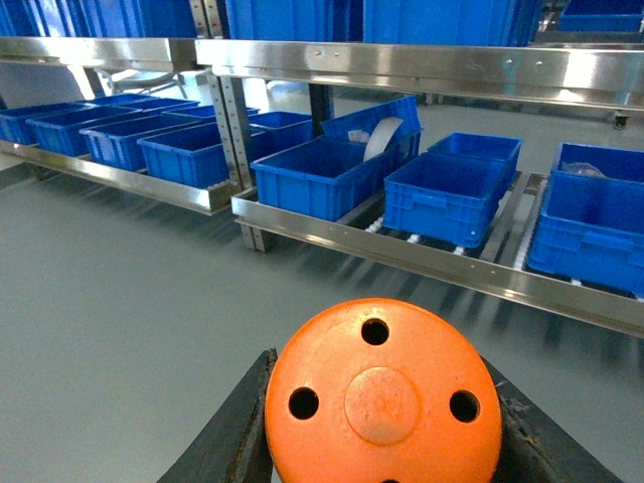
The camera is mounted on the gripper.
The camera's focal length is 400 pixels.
Input: From the camera's point of view, which is nearer: the point at [151, 48] or the orange cap @ [382, 397]?
Output: The orange cap @ [382, 397].
Input: Range to the point at [491, 49]? Roughly is fine.
Output: 84 cm.
Input: What is the depth value of the point at [628, 305]? Roughly is fine.
Output: 99 cm.
Input: Compute the depth of the point at [158, 182] in camera coordinates. Roughly is fine.
Output: 176 cm.
Input: Estimate how far from the lens the point at [316, 106] is. Roughly is fine.
Output: 204 cm.
Input: Compared with the point at [252, 430], is the point at [380, 155] farther from the camera? (Y/N)
Output: Y.
Input: Distance between the orange cap @ [382, 397] and the point at [316, 106] please
Roughly is fine.
Output: 212 cm.
Input: How far do you reckon the point at [491, 49] is from the point at [158, 182]? Roughly is fine.
Output: 143 cm.
